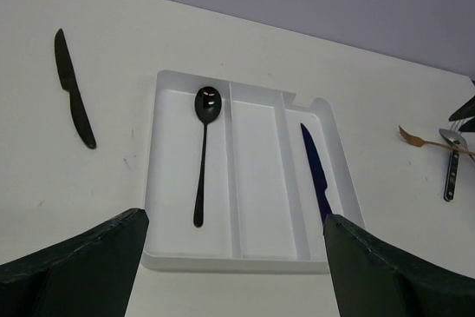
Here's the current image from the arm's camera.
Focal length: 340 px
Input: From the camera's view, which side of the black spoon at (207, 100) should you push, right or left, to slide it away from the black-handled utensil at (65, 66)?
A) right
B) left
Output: B
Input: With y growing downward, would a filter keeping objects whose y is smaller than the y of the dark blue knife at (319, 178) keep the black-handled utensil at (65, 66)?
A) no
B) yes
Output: B
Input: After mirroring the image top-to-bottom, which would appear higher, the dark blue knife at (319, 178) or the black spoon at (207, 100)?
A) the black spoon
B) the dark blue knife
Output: B
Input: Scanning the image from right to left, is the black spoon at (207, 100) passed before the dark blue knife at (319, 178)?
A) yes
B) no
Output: B
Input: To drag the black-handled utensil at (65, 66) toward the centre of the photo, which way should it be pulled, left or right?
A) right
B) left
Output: A
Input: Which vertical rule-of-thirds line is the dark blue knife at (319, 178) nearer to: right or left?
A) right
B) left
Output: A
